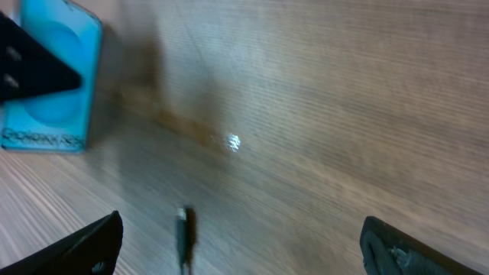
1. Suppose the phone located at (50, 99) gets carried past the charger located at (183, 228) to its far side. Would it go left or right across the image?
right
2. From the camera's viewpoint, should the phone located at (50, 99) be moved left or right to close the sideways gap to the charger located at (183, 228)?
right
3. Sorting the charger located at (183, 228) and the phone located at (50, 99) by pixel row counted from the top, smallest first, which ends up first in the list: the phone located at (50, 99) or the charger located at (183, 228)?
the phone
